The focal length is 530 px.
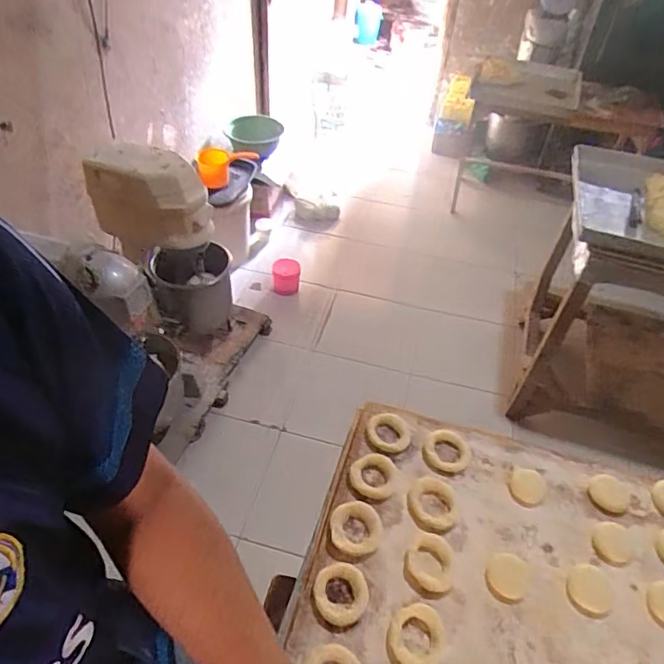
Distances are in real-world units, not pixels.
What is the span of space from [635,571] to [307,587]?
399mm

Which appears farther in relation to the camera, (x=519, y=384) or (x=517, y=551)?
(x=519, y=384)

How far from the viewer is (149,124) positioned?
1.985 m

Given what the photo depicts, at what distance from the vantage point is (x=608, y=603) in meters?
0.613

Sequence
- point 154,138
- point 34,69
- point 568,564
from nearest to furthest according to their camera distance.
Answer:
point 568,564 < point 34,69 < point 154,138

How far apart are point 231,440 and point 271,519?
0.303 metres

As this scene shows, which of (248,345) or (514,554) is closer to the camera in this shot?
(514,554)

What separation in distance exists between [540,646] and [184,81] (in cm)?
208.8

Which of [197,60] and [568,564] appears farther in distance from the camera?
[197,60]

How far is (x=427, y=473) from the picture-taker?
2.353 feet

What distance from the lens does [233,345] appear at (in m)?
1.996

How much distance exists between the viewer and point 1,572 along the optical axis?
25.3cm

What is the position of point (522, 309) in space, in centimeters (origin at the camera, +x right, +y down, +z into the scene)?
(81.7, -9.6, 226.2)

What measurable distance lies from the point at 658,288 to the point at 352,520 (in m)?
1.335

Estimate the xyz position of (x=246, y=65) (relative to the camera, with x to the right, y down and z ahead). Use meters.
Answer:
(-0.372, -1.164, 2.301)

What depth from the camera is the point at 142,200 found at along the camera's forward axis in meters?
1.497

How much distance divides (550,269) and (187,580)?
6.725 feet

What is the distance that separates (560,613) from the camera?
0.601 metres

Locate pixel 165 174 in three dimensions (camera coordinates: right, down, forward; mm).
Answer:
(-451, -426, 1425)

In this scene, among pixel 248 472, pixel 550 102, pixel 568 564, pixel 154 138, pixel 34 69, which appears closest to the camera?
pixel 568 564

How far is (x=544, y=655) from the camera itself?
57.1 cm

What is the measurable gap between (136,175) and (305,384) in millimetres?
941

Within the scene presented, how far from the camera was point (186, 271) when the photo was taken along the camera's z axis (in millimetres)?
1720
